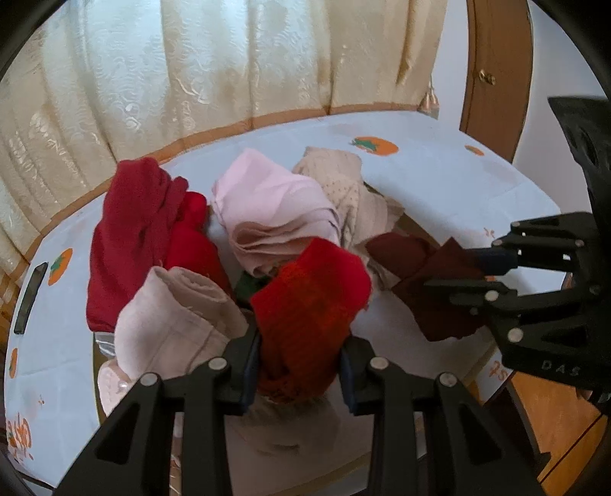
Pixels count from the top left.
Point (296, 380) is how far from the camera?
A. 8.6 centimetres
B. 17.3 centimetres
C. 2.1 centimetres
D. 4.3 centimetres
A
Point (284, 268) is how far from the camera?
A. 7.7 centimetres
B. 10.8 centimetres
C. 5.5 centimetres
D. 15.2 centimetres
B
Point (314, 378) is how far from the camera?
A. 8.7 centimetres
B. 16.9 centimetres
A
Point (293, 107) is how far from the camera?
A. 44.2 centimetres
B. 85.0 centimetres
A
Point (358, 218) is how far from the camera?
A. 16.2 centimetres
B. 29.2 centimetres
A
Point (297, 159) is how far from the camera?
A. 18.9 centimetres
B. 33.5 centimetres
B
